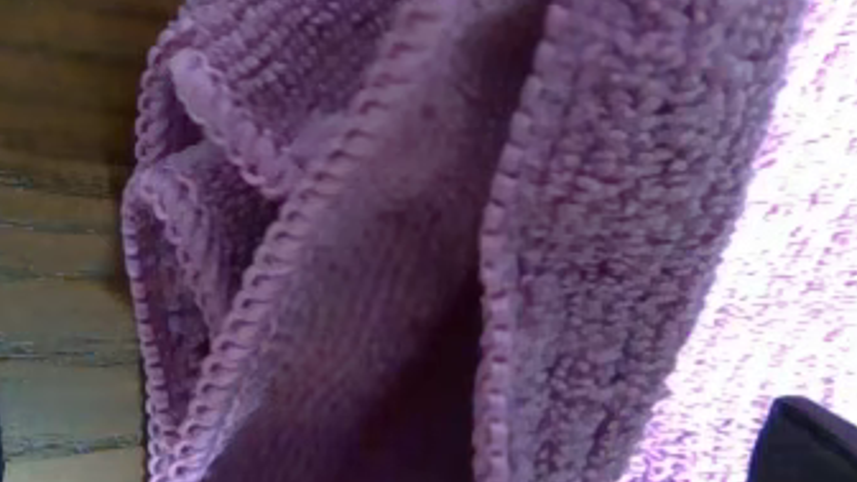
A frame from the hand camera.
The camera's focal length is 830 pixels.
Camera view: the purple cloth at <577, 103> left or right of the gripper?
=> Right.
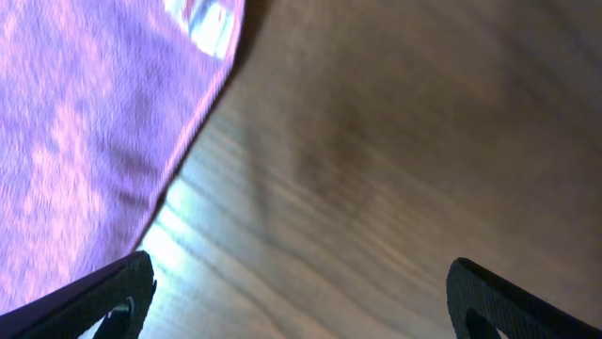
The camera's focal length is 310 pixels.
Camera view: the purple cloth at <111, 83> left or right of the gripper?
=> Left.
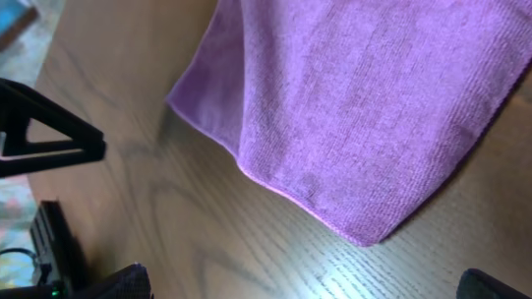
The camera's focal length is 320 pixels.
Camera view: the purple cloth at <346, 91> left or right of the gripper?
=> Right.
